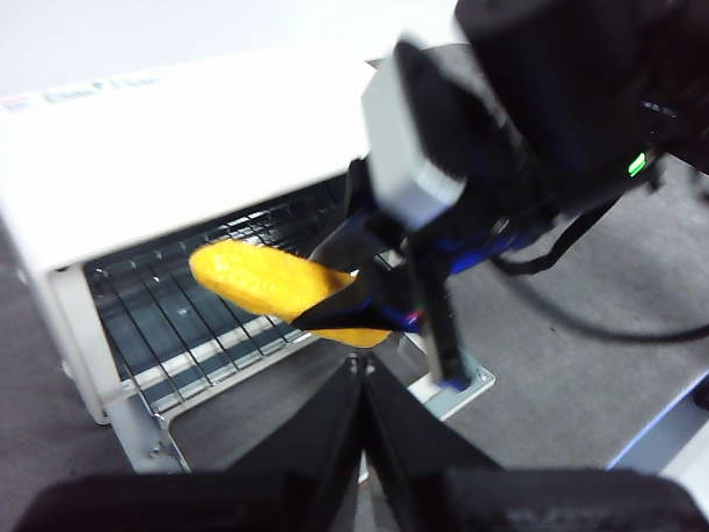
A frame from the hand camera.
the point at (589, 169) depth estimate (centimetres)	20.4
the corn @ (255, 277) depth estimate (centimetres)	27.0
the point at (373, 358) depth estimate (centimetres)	13.0
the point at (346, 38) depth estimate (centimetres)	98.1
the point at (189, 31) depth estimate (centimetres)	78.7
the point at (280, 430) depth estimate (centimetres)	9.1
